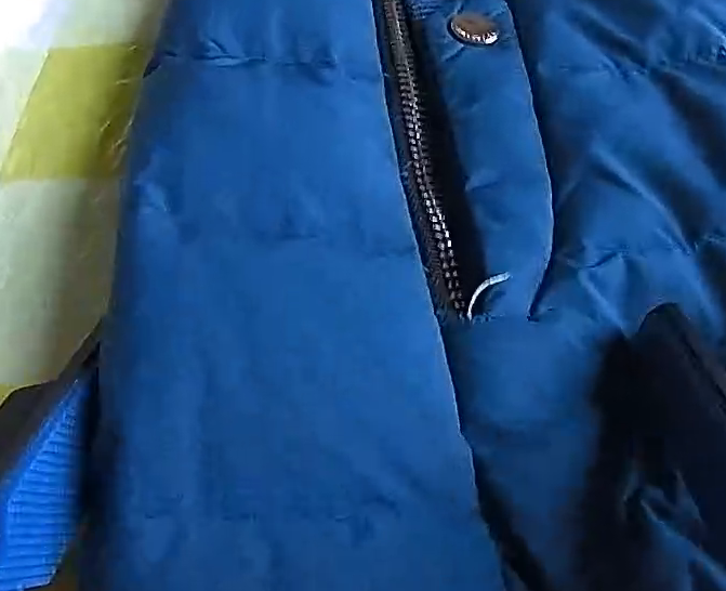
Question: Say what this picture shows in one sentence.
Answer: A blue quilted jacket with a dark zipper and a metal snap lies on a checked surface, with gripper fingers at the lower edges.

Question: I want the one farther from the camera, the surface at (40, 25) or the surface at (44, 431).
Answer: The surface at (40, 25).

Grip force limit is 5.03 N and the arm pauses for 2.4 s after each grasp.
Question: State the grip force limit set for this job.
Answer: 5.03 N

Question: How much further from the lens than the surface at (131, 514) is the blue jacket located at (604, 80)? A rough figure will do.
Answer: 57 millimetres.

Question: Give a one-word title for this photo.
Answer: Jacket

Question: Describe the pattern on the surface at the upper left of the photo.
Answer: Green and white checks

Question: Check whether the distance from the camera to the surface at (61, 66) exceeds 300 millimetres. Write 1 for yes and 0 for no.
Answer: 0

